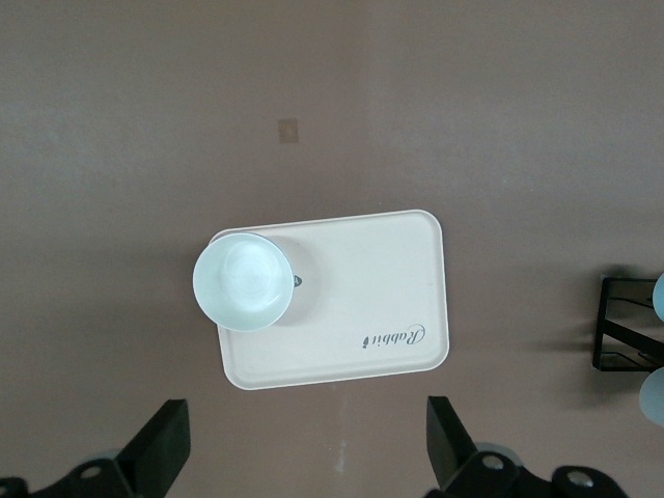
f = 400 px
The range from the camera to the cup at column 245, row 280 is 0.52 meters.
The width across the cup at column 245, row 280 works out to 0.12 meters.
